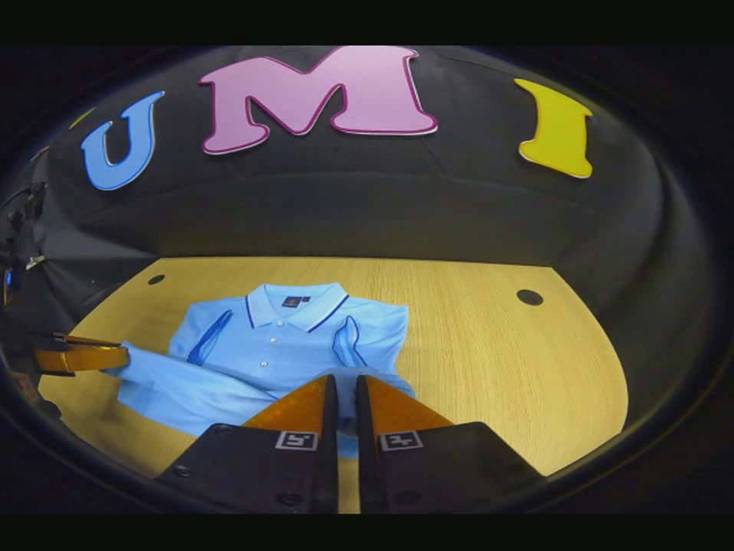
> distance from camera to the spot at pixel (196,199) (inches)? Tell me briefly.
In this image, the depth of the spot at pixel (196,199) is roughly 14.8in.
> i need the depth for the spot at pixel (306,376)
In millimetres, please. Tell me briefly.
In camera coordinates, the spot at pixel (306,376) has a depth of 265mm.
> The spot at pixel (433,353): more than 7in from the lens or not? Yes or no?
Yes.
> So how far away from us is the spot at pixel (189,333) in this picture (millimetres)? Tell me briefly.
Relative to the camera, the spot at pixel (189,333) sits at a depth of 295mm.
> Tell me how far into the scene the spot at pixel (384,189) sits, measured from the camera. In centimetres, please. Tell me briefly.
In camera coordinates, the spot at pixel (384,189) has a depth of 37.9cm.
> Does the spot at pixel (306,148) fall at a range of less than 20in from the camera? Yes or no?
Yes.
